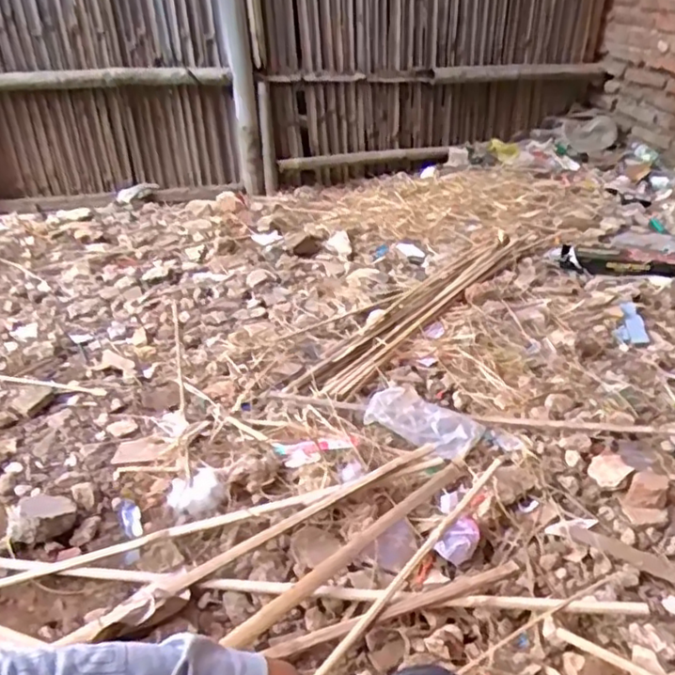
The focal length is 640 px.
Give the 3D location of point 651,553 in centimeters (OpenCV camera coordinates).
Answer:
(48.3, 33.1, 98.7)

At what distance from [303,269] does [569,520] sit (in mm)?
1026

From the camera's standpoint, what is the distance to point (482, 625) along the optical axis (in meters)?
0.89

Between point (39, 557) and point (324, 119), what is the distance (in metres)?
1.90

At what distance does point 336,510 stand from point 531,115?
2.13 metres

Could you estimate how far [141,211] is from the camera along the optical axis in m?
2.25

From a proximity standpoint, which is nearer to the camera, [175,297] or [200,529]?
[200,529]

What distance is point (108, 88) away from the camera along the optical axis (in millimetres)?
2160

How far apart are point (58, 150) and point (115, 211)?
27.4 centimetres

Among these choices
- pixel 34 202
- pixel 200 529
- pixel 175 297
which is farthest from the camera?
pixel 34 202

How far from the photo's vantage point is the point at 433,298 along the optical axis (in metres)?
1.62

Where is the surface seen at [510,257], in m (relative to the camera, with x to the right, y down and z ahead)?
(0.489, -0.228, 1.823)

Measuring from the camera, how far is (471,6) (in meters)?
2.48

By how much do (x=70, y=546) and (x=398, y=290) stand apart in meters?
0.98

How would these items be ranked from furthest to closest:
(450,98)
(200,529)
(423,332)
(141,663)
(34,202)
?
(450,98)
(34,202)
(423,332)
(200,529)
(141,663)

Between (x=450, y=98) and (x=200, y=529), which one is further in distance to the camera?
(x=450, y=98)

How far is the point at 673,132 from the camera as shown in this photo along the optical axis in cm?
226.1

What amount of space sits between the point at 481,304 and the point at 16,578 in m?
1.13

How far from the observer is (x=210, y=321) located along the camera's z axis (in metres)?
1.57

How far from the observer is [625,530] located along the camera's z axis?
1.02 m

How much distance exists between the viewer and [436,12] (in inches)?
95.86

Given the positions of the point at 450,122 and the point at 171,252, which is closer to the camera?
the point at 171,252

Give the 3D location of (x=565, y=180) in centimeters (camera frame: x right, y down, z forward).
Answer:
(80.4, -55.6, 227.0)
